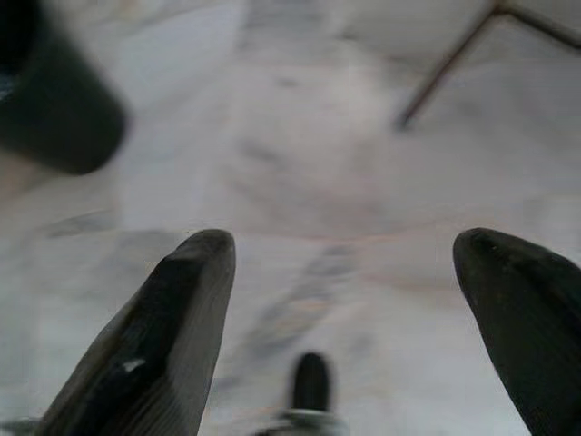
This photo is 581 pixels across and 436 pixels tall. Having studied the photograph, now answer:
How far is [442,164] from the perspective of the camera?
31.45 inches

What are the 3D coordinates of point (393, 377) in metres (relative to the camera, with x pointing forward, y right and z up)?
(0.629, 0.182, -0.284)

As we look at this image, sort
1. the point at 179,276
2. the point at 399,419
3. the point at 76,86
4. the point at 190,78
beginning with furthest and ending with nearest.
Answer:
the point at 190,78, the point at 76,86, the point at 399,419, the point at 179,276

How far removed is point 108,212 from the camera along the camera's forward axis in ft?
2.661

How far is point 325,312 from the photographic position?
0.671 meters

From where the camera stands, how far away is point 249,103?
825 millimetres

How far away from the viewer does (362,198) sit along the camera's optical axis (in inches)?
30.52

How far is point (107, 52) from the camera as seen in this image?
0.887 meters

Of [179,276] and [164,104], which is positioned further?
[164,104]

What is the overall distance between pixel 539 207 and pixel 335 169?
1.494 ft

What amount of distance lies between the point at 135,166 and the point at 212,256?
32.44 inches

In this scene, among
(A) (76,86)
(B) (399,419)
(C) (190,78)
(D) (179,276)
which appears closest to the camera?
(D) (179,276)

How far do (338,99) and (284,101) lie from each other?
0.119m

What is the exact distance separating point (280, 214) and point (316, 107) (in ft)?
0.833

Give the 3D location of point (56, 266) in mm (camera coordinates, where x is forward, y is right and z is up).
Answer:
(796, -501, -117)

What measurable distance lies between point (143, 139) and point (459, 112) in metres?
0.712

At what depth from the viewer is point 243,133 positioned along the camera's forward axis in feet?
2.666

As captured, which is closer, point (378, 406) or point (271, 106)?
point (378, 406)

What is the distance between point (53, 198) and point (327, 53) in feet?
2.308

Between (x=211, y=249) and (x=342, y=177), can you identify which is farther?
(x=342, y=177)

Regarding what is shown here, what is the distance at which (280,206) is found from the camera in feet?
2.546

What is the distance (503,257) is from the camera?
77 mm

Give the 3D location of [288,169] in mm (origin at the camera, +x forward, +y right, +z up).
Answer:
(795, 0, 94)
